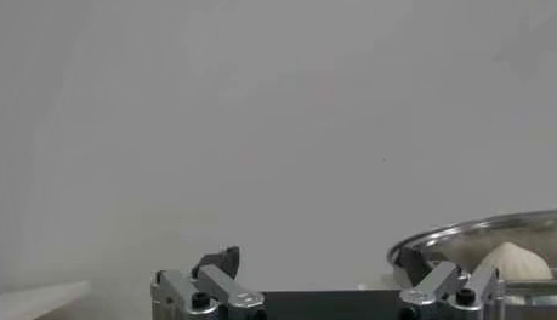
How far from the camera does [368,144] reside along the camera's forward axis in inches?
26.43

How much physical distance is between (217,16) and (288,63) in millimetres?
152

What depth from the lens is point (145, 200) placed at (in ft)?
2.32

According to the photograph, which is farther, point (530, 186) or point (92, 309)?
point (92, 309)

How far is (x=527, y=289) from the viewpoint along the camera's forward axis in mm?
265

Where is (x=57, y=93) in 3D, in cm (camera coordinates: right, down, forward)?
(-39.5, -11.9, 73.3)

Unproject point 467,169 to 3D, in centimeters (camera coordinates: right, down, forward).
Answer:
(32.0, 1.5, 65.3)

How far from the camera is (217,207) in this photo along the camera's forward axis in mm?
694

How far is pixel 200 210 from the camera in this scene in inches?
27.42

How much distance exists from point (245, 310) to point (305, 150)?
52.6 centimetres

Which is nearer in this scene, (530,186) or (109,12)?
(530,186)

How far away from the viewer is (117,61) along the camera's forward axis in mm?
724

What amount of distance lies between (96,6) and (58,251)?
44.1cm

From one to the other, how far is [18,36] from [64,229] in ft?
1.18

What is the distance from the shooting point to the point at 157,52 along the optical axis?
0.72 m

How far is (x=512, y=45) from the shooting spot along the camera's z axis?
0.65 metres

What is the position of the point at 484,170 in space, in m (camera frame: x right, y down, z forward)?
(0.348, 0.017, 0.651)

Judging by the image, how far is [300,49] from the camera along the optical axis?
0.69 meters

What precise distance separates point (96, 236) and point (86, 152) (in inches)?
5.92

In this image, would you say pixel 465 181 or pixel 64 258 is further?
pixel 64 258

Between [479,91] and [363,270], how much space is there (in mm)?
362
